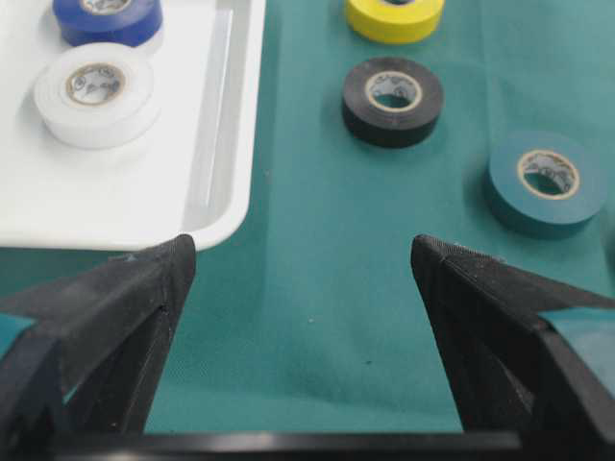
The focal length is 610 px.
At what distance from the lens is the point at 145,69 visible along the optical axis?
40.9cm

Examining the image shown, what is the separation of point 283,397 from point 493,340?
210 mm

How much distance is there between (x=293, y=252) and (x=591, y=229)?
0.595 feet

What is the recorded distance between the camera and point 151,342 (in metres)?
0.138

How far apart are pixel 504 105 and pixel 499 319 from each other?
349mm

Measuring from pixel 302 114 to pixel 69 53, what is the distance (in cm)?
16.3

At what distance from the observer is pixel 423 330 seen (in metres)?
0.334

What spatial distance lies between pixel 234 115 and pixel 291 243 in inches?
3.33

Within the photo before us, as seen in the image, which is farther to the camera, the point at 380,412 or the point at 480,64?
the point at 480,64

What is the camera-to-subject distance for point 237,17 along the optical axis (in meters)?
0.450

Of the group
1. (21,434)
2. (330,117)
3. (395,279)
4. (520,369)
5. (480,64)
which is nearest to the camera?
(21,434)

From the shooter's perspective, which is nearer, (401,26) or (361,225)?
(361,225)

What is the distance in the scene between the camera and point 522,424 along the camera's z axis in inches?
4.83

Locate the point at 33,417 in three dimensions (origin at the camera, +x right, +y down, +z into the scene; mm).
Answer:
(-38, 26, 87)

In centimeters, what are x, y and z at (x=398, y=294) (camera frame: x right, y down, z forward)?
(5.3, 3.6, 34.6)

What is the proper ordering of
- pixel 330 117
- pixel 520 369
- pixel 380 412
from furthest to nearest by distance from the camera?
pixel 330 117, pixel 380 412, pixel 520 369

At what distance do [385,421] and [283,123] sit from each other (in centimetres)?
20.4

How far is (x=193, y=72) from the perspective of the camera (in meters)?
0.439

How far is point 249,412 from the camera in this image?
30.6cm

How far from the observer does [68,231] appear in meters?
0.312

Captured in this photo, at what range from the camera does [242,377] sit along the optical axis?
1.035 ft

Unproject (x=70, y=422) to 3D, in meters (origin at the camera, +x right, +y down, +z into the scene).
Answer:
(-0.036, 0.029, 0.094)

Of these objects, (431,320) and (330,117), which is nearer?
(431,320)
